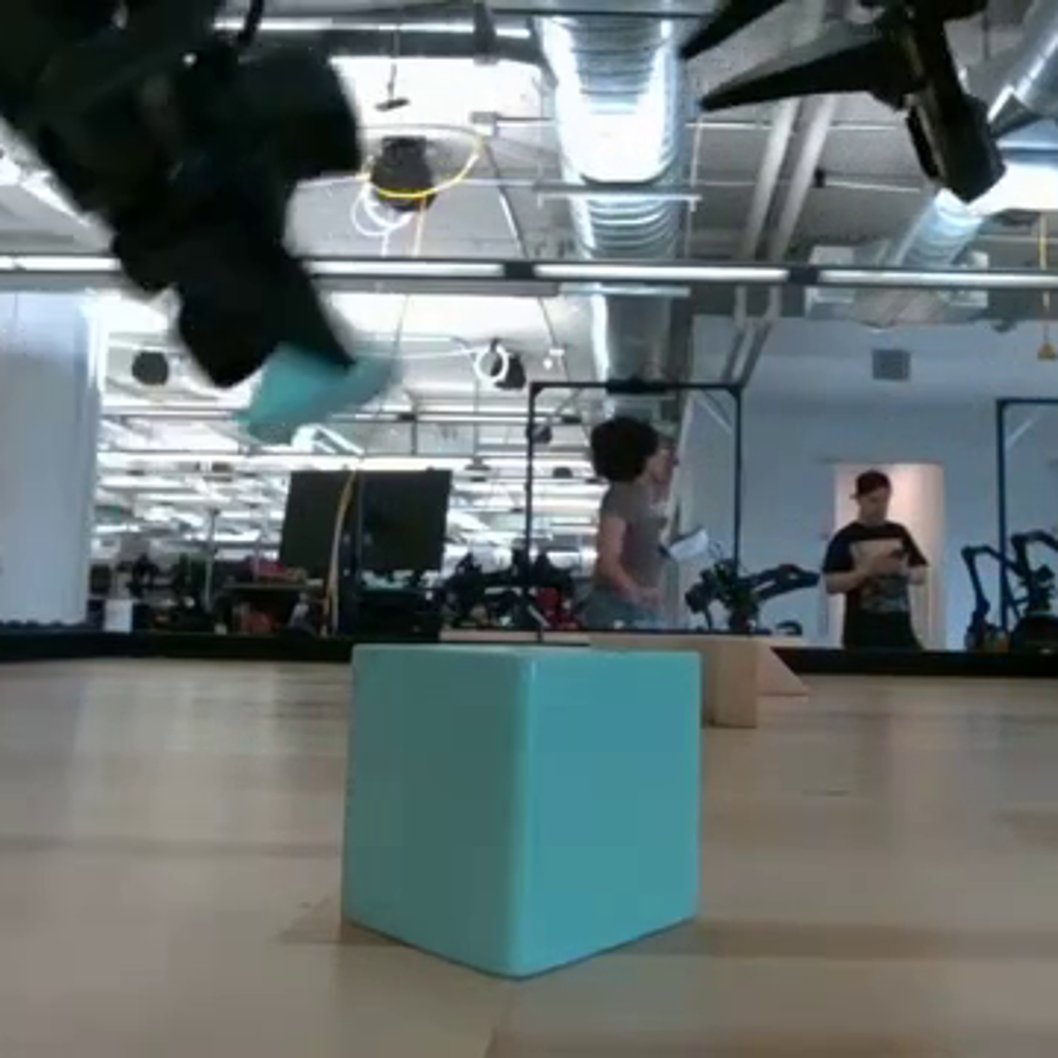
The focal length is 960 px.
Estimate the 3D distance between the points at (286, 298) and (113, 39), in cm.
9.0
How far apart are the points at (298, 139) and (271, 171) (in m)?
0.054
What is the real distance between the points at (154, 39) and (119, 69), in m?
0.014
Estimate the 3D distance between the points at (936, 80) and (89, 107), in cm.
29.9
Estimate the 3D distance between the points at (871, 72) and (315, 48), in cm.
21.2
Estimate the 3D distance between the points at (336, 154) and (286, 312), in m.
0.098
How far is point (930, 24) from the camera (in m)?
0.356
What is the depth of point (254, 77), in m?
0.361
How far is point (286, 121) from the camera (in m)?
0.370
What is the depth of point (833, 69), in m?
0.358
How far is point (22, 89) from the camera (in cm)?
27.3
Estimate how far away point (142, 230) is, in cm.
31.4
